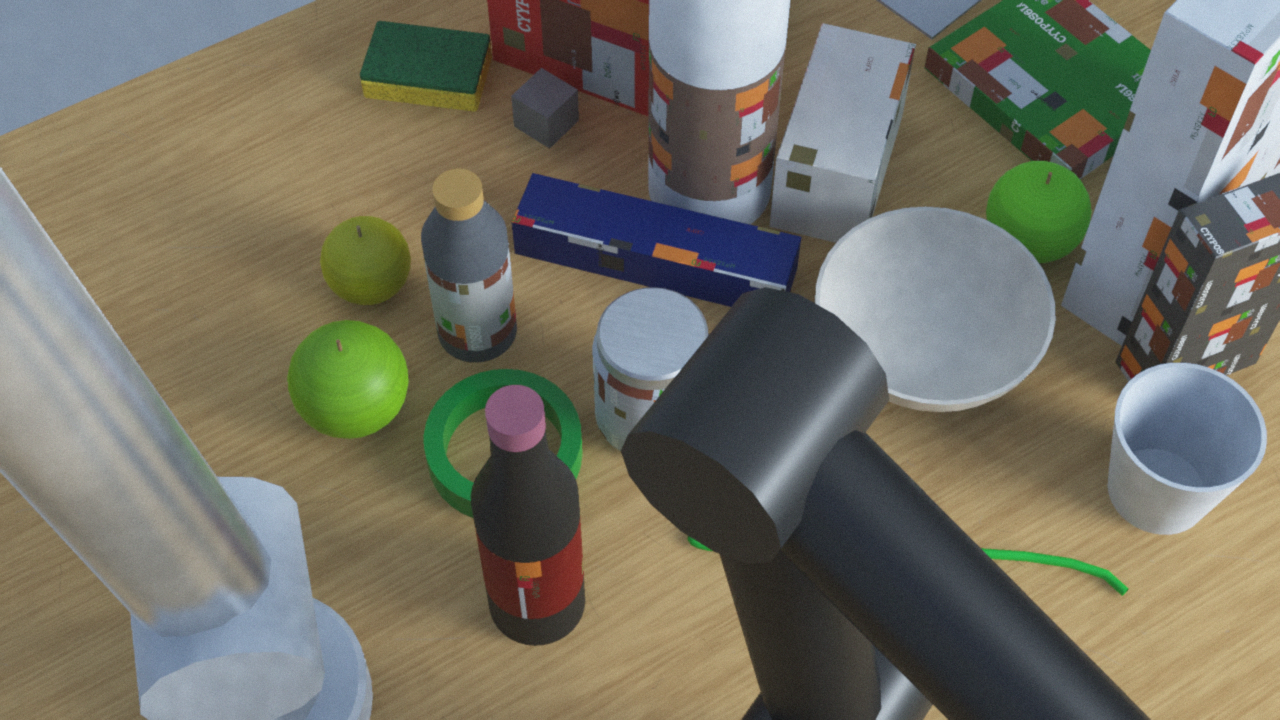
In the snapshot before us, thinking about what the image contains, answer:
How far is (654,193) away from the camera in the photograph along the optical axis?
1254 millimetres

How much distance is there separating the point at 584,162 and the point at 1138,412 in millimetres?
429

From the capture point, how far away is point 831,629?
2.509 ft

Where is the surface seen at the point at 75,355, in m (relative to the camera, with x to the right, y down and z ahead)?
(-0.221, -0.002, 0.697)

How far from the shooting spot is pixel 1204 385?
43.47 inches

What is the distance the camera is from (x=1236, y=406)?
43.12 inches

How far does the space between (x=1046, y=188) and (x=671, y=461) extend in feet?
1.986

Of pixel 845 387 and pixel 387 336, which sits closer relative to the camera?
pixel 845 387

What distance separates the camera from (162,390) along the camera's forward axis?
1.186 metres

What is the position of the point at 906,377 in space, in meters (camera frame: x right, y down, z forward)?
(0.177, 0.012, 1.186)

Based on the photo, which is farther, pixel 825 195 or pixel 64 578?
pixel 825 195

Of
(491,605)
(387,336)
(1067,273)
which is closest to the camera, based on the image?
(491,605)

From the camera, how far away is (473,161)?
1.289 m

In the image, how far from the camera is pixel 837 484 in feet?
2.196

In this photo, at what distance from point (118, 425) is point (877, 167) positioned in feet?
1.980

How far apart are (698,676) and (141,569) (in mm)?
381

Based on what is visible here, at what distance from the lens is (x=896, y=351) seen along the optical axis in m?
1.197
